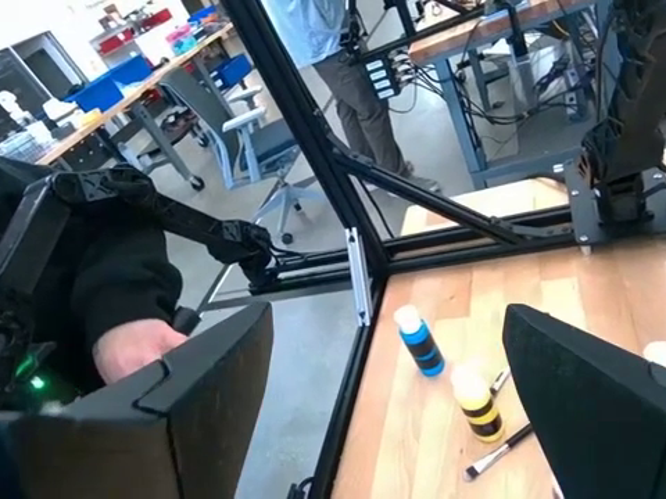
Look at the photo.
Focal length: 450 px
Determine the additional camera distance of the point at (500, 176) over the point at (627, 101). No need to be exact. About 1.53 m
Quick one: how much further out is the point at (554, 262) than the point at (200, 470)? No need to be exact. About 0.54 m
How far is the point at (422, 478) from where the picture was taken? No need to be exact. About 0.47 m
Now find how far the point at (554, 262) is from the point at (422, 478). No need to be exact. About 0.34 m
